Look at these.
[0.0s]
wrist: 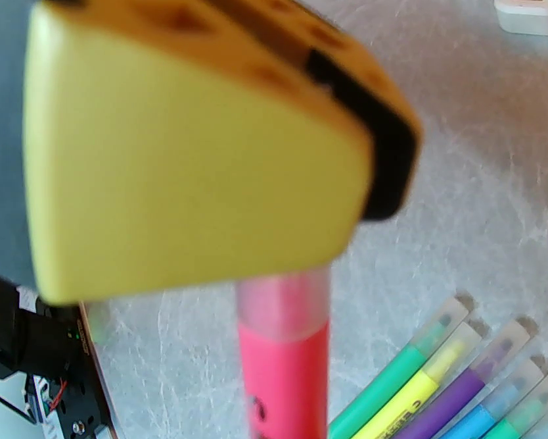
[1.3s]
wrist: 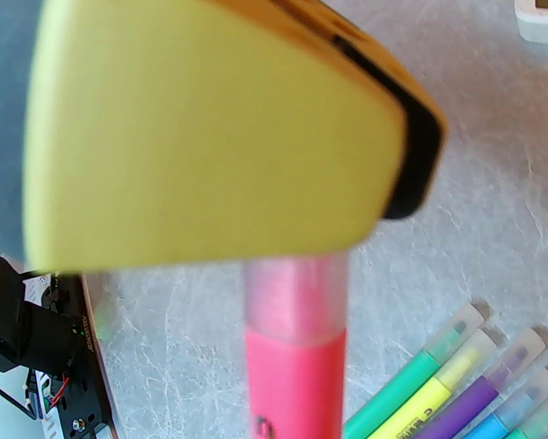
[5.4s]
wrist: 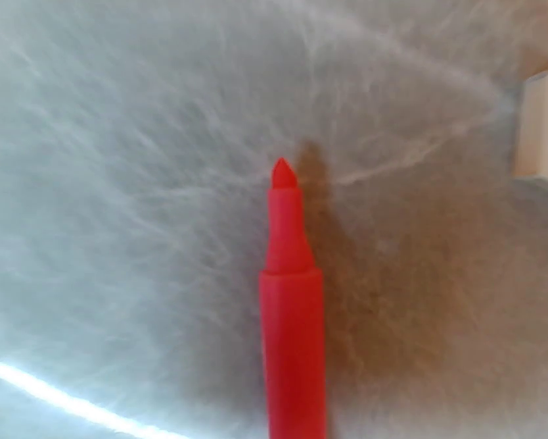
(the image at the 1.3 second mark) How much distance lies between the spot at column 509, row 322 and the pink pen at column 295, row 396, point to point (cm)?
20.3 cm

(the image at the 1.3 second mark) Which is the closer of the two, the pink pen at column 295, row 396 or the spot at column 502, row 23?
the pink pen at column 295, row 396

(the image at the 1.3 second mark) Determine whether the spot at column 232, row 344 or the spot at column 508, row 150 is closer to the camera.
the spot at column 508, row 150

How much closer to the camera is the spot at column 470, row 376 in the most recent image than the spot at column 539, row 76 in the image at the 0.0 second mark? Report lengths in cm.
15.0 cm

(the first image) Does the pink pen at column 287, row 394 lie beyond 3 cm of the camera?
yes

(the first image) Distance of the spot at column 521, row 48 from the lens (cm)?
28.0 cm

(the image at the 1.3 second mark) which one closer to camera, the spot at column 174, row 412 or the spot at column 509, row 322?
the spot at column 509, row 322

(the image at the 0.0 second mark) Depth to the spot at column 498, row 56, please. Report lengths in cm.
28.8 cm

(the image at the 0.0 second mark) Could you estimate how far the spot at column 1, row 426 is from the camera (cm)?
42.3 cm

